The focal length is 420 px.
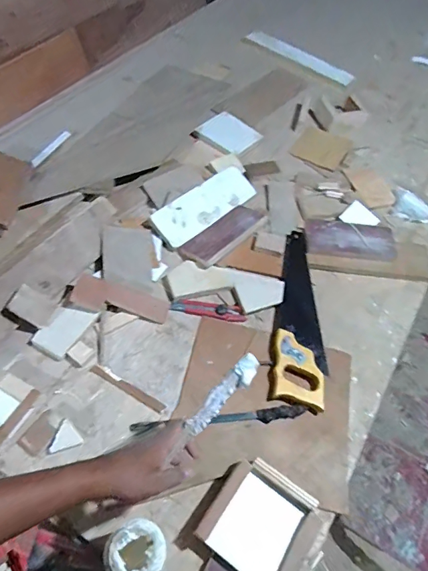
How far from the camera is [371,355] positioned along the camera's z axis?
0.851 metres

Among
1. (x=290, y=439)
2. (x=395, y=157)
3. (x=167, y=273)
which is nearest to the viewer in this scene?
(x=290, y=439)

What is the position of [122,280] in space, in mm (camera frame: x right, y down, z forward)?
(-189, -10, 864)

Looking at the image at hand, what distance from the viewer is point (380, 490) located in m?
1.239

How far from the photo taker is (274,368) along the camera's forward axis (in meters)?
0.777

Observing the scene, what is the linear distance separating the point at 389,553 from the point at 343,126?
1228mm

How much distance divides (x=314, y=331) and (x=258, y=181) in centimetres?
44.1

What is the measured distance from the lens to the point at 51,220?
908mm

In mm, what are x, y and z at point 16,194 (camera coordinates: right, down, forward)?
(-421, -195, 892)

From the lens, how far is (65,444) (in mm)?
686

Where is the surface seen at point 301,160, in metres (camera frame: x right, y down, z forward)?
(0.242, -0.344, 1.154)

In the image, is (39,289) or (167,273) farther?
(167,273)

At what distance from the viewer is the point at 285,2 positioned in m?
1.611

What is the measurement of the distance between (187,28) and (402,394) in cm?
146.5

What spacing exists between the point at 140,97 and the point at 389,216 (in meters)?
0.737

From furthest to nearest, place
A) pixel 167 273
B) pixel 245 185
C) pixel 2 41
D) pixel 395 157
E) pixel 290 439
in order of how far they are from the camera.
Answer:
pixel 2 41 > pixel 395 157 > pixel 245 185 > pixel 167 273 > pixel 290 439

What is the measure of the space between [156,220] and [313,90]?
719mm

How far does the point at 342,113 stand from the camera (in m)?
1.238

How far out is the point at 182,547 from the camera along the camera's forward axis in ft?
2.094

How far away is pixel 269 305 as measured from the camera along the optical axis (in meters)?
0.871

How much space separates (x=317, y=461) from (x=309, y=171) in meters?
0.739

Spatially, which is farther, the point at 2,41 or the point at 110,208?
the point at 2,41

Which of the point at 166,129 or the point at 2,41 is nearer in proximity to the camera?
the point at 166,129
